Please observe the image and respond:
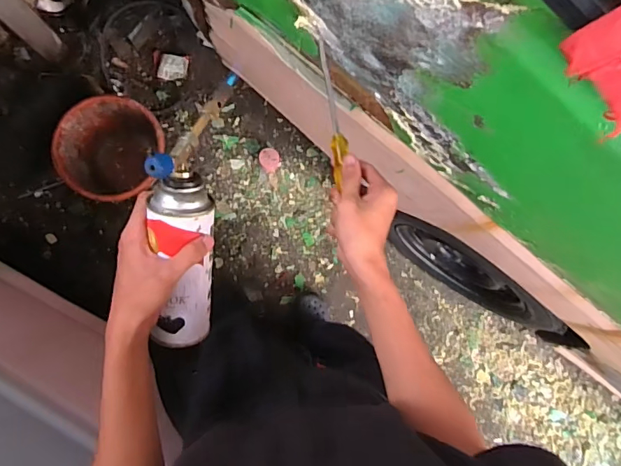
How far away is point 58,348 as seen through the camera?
766mm

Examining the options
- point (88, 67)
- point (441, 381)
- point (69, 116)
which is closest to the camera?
point (441, 381)

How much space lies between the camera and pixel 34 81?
1.23m

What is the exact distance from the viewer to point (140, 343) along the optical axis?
44.5 centimetres

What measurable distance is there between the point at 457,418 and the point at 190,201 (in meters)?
0.34

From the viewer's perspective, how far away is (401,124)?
61.2 centimetres

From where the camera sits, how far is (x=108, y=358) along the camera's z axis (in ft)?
1.43

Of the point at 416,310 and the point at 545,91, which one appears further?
the point at 416,310

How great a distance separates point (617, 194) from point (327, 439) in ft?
1.20

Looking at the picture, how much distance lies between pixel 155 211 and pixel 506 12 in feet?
1.13

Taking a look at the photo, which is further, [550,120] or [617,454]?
[617,454]

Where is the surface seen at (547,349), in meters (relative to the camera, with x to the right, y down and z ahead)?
(0.777, 0.382, 1.519)

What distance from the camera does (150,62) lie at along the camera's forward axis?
1405mm

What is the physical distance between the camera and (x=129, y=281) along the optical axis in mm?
445

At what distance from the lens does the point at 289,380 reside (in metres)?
0.59

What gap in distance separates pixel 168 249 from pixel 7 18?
1.04m

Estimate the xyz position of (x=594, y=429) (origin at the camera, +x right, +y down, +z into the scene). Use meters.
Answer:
(0.948, 0.656, 1.546)

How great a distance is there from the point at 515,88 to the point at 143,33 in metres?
1.19

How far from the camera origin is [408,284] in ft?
4.86

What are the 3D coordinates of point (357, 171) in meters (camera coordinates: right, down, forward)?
(0.052, -0.069, 0.514)

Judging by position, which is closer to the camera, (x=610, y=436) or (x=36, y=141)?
(x=36, y=141)

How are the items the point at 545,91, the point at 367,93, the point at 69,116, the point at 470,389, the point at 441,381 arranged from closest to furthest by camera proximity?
1. the point at 545,91
2. the point at 441,381
3. the point at 367,93
4. the point at 69,116
5. the point at 470,389

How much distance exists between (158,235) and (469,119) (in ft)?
1.13
